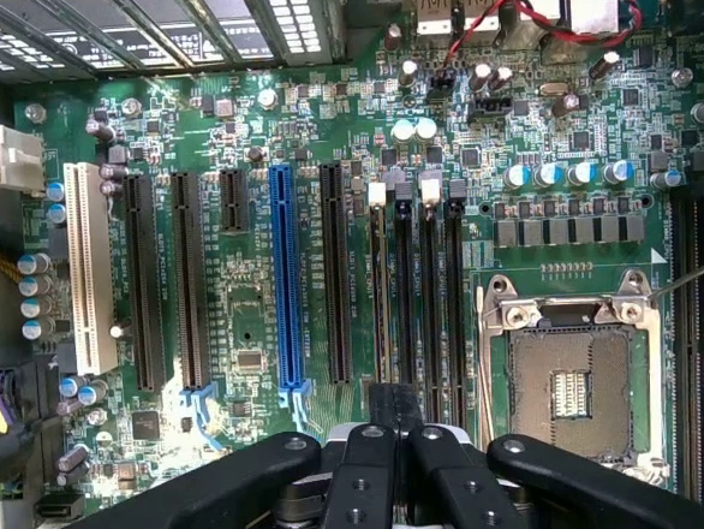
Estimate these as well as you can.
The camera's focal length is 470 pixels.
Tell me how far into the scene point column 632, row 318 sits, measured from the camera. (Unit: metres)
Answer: 0.189 metres
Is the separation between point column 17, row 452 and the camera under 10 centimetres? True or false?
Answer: false
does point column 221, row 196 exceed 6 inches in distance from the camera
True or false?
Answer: true
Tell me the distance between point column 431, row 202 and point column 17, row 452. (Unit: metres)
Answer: 0.163 metres
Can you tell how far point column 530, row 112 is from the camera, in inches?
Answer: 7.6 inches
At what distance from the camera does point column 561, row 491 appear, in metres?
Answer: 0.090 metres
